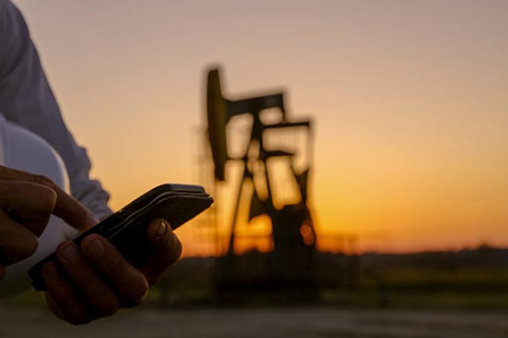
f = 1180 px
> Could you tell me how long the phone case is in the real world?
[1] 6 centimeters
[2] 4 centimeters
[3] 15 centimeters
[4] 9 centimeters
3
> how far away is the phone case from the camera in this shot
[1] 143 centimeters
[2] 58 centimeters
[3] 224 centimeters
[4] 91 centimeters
4
